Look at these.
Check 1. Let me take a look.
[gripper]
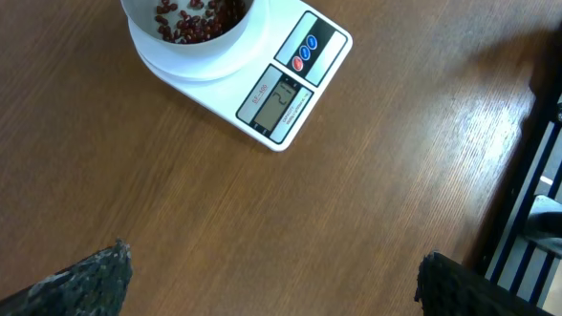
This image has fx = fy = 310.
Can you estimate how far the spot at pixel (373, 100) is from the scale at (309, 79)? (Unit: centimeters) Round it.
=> about 8 centimetres
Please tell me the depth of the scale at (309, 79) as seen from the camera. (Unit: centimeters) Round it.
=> about 33 centimetres
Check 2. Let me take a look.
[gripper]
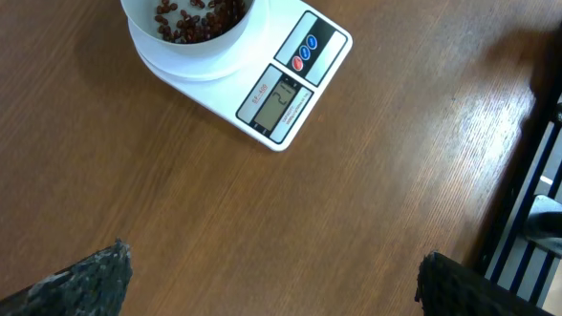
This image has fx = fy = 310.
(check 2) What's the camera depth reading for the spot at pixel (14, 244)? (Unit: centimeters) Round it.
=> about 31 centimetres
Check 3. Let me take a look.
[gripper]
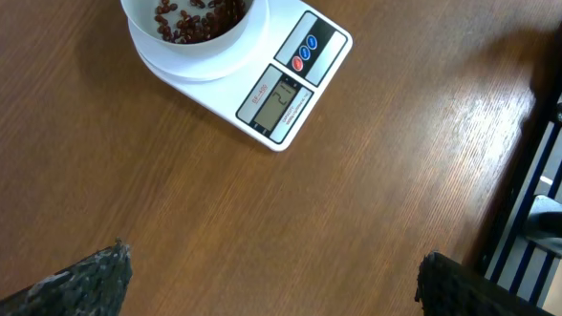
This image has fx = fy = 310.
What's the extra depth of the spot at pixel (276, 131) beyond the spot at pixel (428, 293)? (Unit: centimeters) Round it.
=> about 22 centimetres
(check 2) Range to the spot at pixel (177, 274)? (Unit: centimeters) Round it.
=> about 31 centimetres
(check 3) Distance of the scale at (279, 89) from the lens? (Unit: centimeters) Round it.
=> about 32 centimetres
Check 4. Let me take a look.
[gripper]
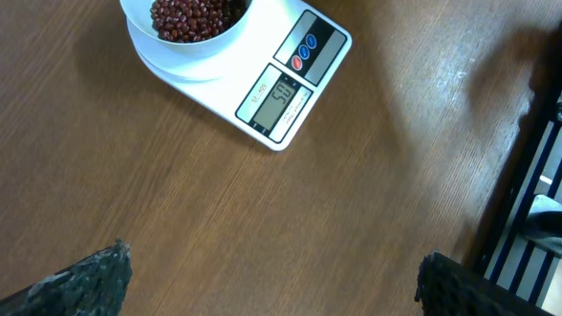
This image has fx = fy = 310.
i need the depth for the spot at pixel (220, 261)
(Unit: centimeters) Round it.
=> about 31 centimetres
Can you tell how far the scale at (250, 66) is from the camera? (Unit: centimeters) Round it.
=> about 32 centimetres
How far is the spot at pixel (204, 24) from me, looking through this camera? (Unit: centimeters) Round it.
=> about 29 centimetres
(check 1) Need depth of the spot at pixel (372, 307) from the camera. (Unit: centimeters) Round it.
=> about 31 centimetres
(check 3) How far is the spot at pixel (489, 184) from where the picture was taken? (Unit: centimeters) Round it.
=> about 33 centimetres
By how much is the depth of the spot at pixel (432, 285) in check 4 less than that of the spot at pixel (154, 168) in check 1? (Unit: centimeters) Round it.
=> 23 centimetres
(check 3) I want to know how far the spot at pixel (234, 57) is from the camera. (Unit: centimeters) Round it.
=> about 31 centimetres
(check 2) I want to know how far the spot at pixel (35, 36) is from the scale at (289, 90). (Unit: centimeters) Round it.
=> about 30 centimetres
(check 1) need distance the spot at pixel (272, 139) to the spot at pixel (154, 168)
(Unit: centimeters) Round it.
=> about 13 centimetres
